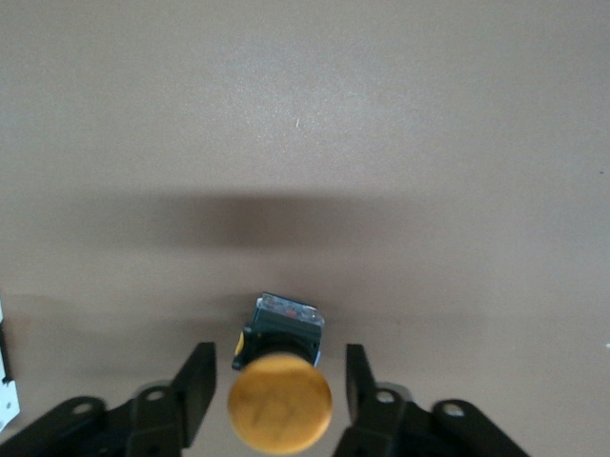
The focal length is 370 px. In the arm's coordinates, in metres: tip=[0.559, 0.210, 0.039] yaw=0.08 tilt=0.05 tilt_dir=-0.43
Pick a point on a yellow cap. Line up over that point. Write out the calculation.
Yellow cap: pixel (280, 400)
Spot straight below the gripper: (283, 364)
Gap right in the picture ≈ 0.000 m
Gap up in the picture ≈ 0.002 m
Picture right, in the arm's axes = (cos(yaw), sin(yaw)) = (cos(0.08), sin(0.08)) = (0.997, 0.080)
Picture up, in the arm's axes = (-sin(yaw), cos(yaw)) = (-0.080, 0.997)
Move = gap right · picture right + gap up · picture up = 0.000 · (0.997, 0.080) + 0.002 · (-0.080, 0.997) = (0.000, 0.002) m
Target = tip + move = (0.559, 0.210) + (0.000, 0.002) = (0.559, 0.212) m
Distance to move = √(0.000² + 0.002²) = 0.002 m
Lined up already (within 0.02 m)? 0.002 < 0.02, so yes
